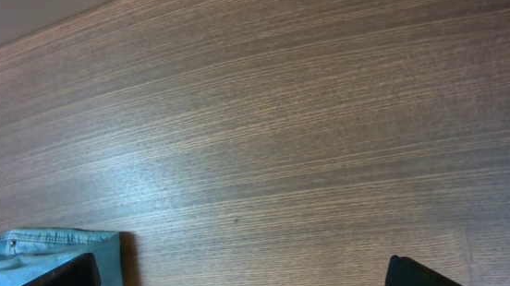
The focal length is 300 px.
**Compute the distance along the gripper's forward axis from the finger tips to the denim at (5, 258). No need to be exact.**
Roughly 187 millimetres.

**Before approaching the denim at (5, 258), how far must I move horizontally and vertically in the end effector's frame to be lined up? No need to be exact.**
280 millimetres left; 172 millimetres down.

